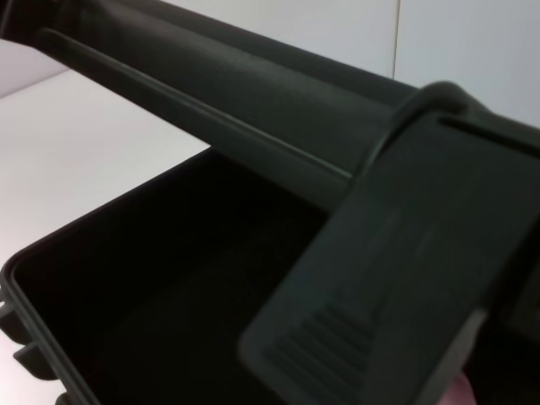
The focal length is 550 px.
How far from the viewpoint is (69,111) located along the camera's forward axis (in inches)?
21.09

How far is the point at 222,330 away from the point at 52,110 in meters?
0.307

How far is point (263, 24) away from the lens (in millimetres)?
546

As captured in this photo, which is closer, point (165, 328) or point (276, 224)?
point (165, 328)

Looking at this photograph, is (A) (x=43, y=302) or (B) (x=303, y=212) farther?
(B) (x=303, y=212)

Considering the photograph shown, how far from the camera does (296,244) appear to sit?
0.400 metres

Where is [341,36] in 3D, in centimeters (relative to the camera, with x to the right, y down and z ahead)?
(6.4, -14.8, 49.6)

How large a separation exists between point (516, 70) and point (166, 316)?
0.303 meters

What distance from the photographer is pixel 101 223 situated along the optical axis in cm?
31.6

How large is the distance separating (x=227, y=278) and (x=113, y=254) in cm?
8.6

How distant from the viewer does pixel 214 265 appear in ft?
1.282

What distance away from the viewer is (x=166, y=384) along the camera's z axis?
33.9cm

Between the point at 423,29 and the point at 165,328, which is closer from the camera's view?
the point at 165,328

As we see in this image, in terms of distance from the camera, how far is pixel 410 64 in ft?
1.526

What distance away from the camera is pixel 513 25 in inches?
15.56

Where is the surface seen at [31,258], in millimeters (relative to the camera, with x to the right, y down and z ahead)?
(-126, 30, 295)

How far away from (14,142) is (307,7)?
29.5cm
